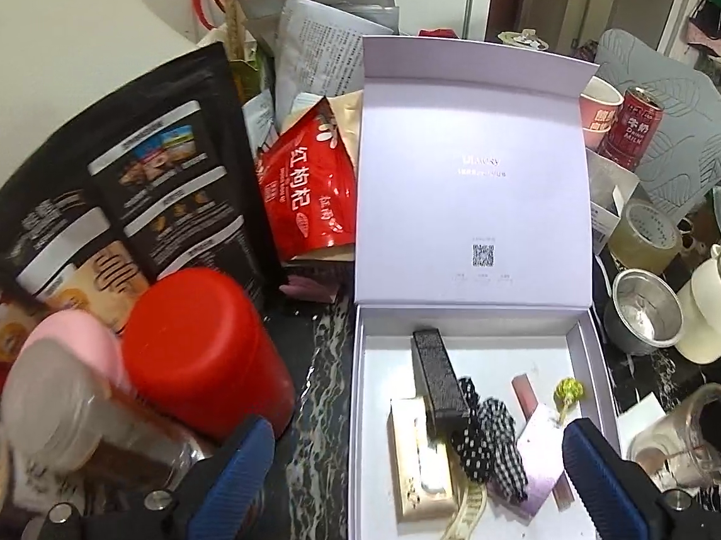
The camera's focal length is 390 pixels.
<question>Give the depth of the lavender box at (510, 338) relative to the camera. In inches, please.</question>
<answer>About 15.1 in.</answer>
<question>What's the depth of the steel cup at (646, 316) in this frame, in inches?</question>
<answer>About 15.8 in.</answer>
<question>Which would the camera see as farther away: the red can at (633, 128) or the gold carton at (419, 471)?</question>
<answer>The red can.</answer>
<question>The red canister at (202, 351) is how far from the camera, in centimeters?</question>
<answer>About 20.4 cm.</answer>
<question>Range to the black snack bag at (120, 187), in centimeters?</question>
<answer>About 19.5 cm.</answer>
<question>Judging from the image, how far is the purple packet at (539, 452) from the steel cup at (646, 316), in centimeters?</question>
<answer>About 22.9 cm.</answer>
